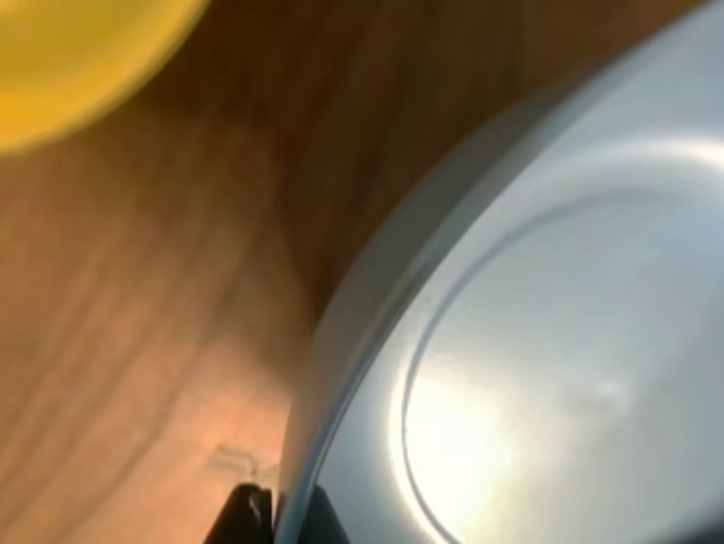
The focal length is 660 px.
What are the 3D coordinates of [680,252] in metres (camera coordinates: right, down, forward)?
(0.061, -0.004, 0.137)

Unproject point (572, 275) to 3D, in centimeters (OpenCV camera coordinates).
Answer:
(4.0, 0.1, 13.4)

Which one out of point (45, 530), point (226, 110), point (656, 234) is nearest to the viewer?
point (656, 234)

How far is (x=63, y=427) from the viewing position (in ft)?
0.577

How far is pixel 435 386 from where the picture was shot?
132 millimetres

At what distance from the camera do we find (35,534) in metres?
0.183

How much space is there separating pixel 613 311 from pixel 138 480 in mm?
134

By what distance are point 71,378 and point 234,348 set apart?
46 millimetres

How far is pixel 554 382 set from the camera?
0.456 ft

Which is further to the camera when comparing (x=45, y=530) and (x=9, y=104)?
(x=45, y=530)

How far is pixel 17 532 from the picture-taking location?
0.182 m

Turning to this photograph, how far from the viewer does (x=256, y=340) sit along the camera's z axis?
0.584 ft

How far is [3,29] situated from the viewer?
0.485 ft

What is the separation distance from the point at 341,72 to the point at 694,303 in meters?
0.093

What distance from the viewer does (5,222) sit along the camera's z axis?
6.30 inches

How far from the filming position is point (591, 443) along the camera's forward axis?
144 mm

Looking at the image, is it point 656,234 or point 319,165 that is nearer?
point 656,234

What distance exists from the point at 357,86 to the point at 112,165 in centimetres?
6.5

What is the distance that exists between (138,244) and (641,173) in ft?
0.381

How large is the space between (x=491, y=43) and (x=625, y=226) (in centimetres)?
6.2

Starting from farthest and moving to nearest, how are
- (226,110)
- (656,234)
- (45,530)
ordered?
(45,530), (226,110), (656,234)

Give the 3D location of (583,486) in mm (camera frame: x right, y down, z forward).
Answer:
(47, 46, 146)
